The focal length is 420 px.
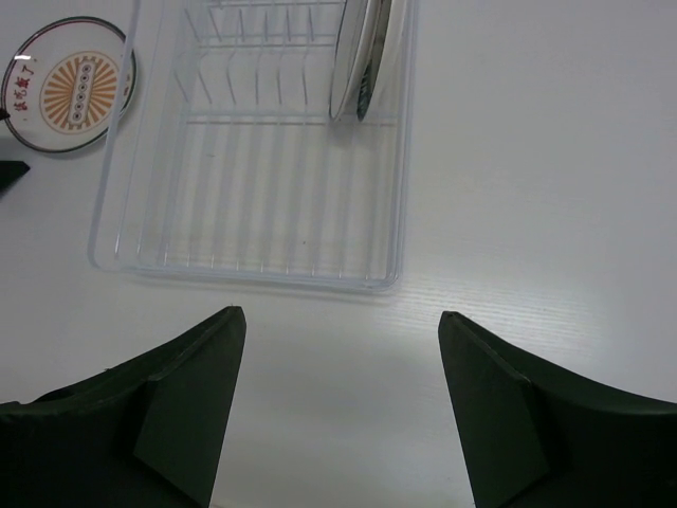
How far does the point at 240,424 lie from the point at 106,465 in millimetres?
437

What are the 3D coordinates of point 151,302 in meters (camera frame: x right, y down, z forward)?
(-0.238, 0.053, 0.506)

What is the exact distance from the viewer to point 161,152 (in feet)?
1.77

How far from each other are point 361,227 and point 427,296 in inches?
4.35

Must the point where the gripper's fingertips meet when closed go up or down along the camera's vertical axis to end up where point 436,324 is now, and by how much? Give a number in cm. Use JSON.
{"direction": "down", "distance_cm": 5.0}

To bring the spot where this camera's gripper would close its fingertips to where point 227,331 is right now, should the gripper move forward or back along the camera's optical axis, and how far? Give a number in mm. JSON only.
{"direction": "back", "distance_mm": 18}

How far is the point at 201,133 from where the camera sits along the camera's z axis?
53.8 cm

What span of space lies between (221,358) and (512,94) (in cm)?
49.1

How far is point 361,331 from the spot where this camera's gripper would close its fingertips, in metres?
0.32

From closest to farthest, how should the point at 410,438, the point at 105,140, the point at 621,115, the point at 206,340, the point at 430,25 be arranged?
1. the point at 206,340
2. the point at 410,438
3. the point at 621,115
4. the point at 430,25
5. the point at 105,140

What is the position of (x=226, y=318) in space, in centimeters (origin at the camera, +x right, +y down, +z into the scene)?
(-3.8, 1.9, 13.2)

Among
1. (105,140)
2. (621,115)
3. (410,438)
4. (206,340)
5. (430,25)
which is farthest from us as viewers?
(105,140)

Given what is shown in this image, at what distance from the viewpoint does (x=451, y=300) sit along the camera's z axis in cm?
45.8

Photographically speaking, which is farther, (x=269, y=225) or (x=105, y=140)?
(x=105, y=140)

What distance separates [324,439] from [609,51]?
1.820ft

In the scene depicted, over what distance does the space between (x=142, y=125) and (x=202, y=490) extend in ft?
1.83

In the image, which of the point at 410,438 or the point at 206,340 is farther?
the point at 410,438

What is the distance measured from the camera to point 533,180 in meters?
0.47

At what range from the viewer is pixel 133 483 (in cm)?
7.3

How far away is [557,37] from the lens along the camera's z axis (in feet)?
1.63

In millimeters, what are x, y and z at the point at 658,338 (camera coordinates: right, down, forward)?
(322, 81, 423)

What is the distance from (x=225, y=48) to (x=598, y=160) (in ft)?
1.60

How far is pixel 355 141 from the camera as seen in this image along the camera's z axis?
50.7cm

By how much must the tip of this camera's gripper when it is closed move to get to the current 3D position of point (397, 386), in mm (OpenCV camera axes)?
(58, 117, 301)

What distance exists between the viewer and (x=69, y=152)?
1.836 feet

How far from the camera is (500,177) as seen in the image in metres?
0.47

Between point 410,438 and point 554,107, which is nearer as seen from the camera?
point 410,438
